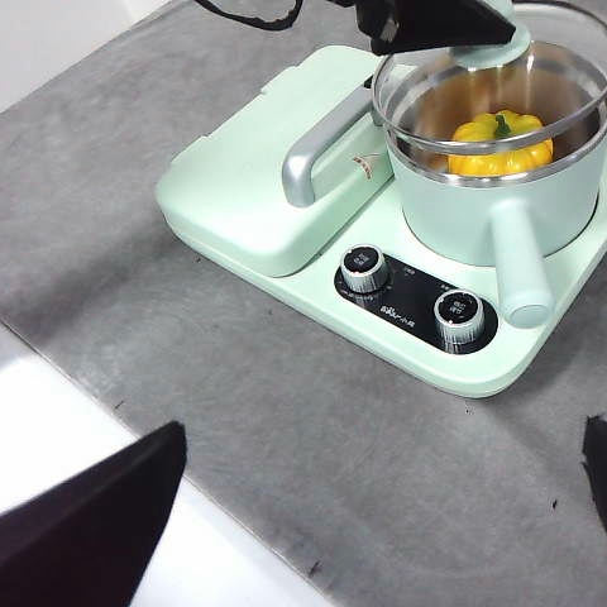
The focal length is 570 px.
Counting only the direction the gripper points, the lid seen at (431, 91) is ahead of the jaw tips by 35.0 centimeters.
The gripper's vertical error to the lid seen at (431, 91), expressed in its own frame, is 6.4 centimeters up.
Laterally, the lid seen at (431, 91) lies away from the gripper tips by 3.5 centimeters to the right.
